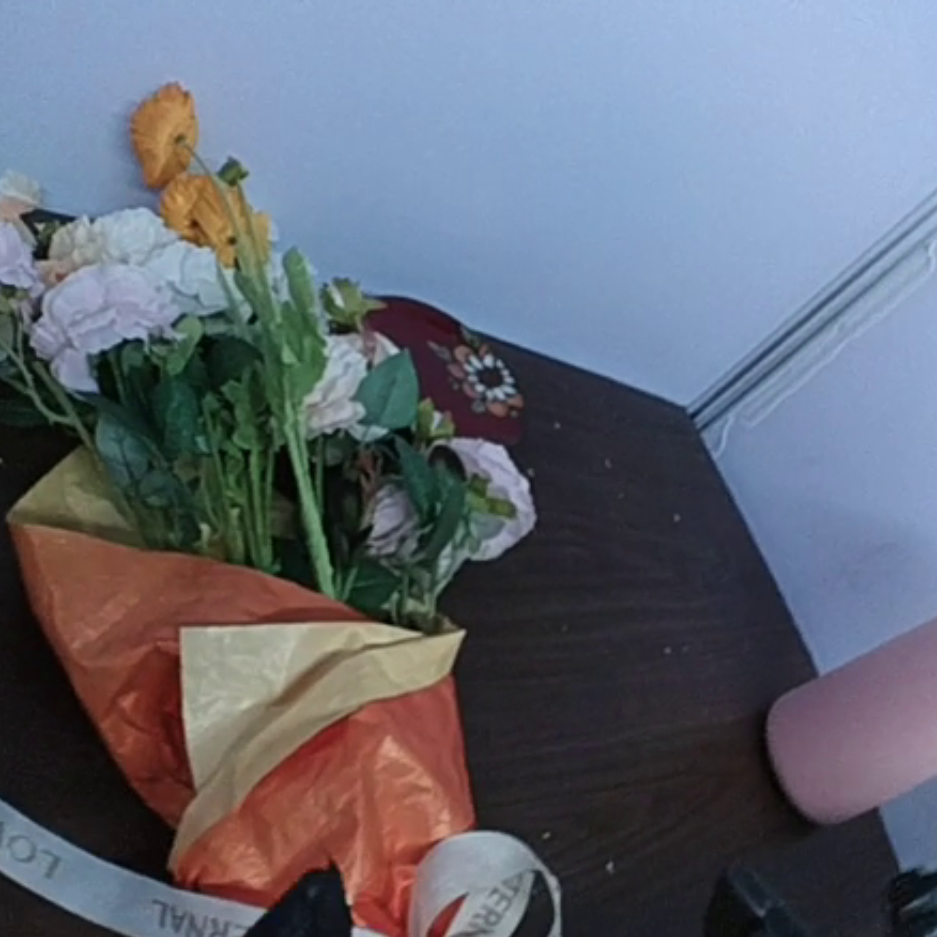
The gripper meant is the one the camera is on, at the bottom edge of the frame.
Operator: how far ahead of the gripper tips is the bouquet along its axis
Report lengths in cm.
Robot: 24.5 centimetres
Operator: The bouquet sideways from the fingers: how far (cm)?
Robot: Left: 13.6 centimetres
